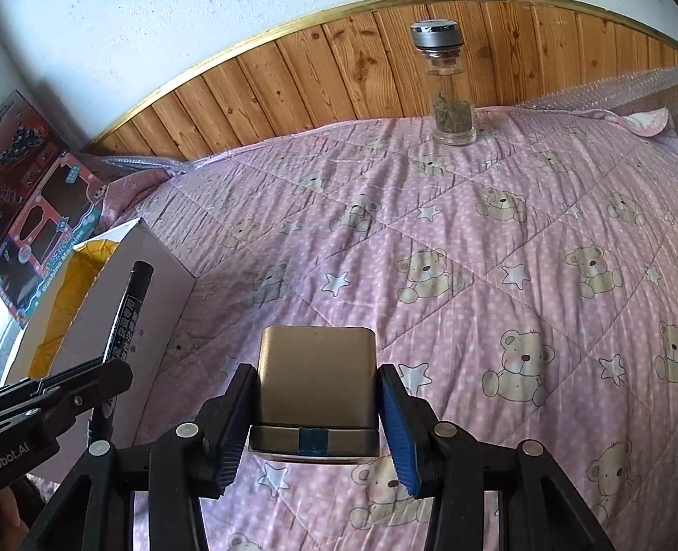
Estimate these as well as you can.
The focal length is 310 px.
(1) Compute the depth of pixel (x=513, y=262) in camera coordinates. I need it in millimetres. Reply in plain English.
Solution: Relative to the camera, pixel (x=513, y=262) sits at a depth of 254 millimetres.
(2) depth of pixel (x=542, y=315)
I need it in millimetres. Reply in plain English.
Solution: Pixel (x=542, y=315) has a depth from the camera of 213 millimetres.
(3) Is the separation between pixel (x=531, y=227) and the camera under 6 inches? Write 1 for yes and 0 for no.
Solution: 0
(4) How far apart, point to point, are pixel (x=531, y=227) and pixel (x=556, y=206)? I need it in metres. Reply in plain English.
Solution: The Euclidean distance from pixel (x=531, y=227) to pixel (x=556, y=206) measures 0.053 metres.
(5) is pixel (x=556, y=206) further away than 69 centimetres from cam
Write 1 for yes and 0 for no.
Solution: 0
